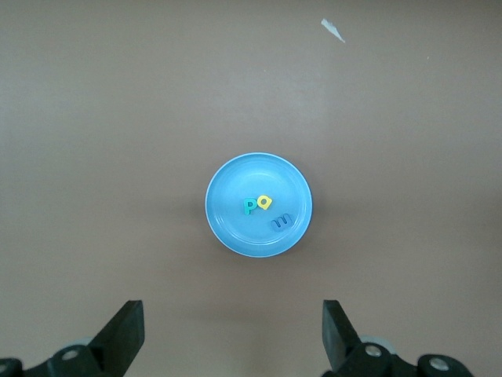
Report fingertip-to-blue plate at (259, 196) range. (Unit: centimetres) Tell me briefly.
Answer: My estimate: 41.8 centimeters.
